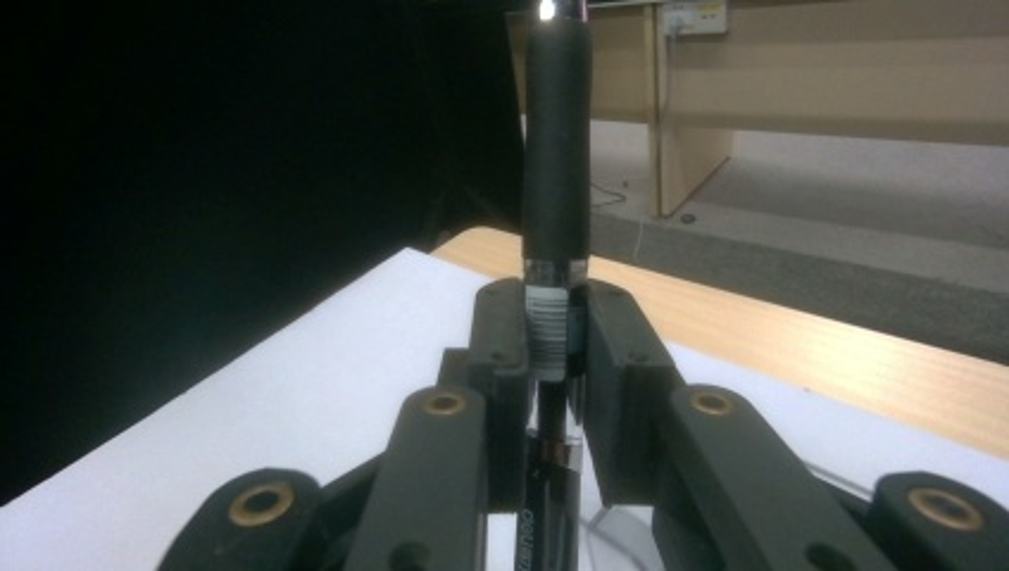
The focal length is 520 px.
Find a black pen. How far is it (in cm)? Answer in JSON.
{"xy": [558, 55], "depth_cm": 9.2}
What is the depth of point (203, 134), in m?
0.94
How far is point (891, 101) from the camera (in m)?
1.24
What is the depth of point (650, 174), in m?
1.72
